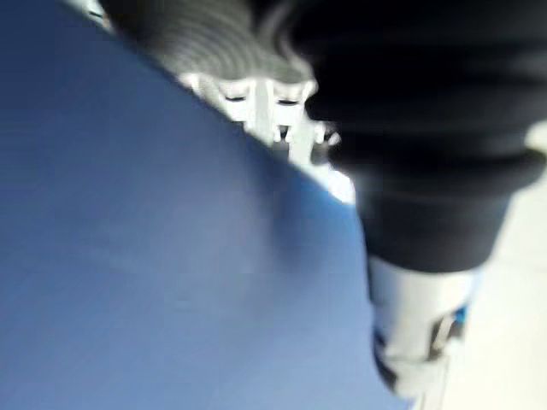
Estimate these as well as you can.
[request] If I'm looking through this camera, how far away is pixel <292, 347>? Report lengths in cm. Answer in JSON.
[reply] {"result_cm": 10.1}
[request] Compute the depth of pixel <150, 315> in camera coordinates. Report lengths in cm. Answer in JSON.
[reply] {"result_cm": 6.4}
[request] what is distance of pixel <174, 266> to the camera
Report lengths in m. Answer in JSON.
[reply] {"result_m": 0.067}
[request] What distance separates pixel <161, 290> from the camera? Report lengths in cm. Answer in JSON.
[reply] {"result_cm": 6.5}
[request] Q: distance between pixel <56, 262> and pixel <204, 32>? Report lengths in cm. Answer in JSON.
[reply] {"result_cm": 6.4}
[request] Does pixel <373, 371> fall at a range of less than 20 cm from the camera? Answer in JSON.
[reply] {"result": true}
